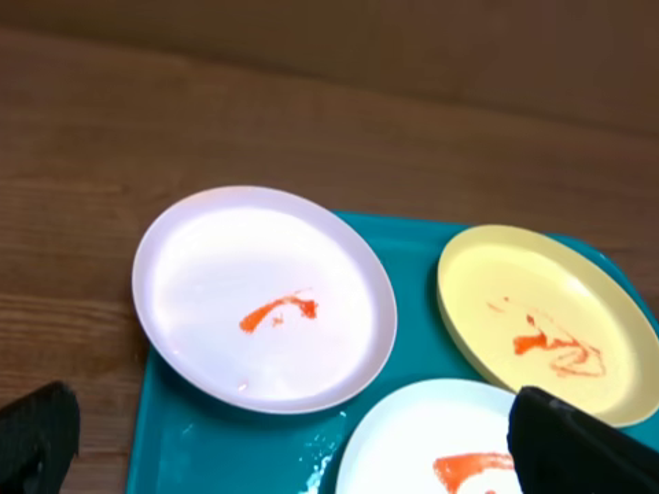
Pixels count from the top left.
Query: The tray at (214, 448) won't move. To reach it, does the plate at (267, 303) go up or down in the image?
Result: down
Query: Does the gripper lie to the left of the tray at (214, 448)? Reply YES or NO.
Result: NO
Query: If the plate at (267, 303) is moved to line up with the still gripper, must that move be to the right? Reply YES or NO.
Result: YES
